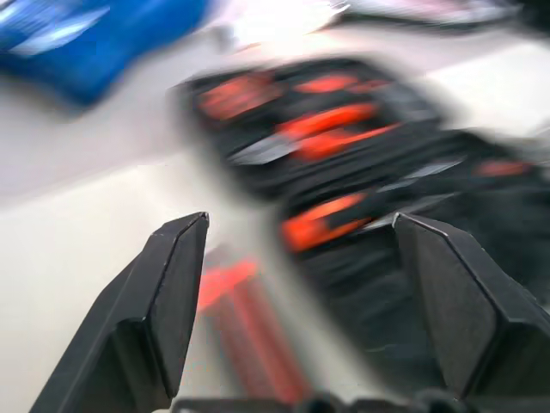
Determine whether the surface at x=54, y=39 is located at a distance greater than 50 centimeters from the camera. No.
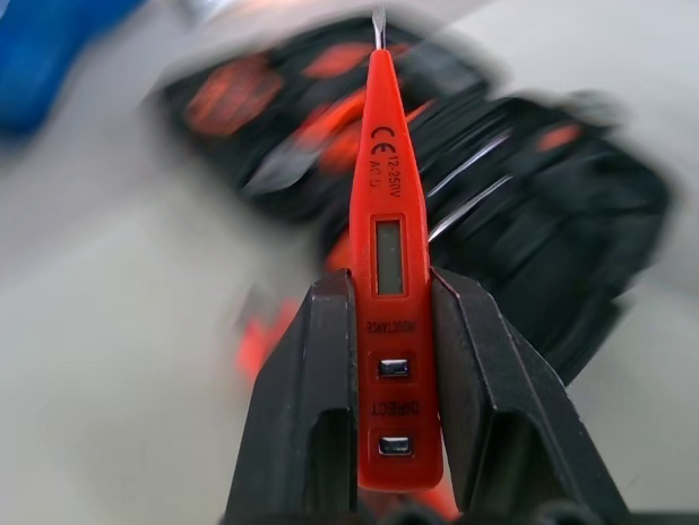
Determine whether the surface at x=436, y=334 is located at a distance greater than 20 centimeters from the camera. No.
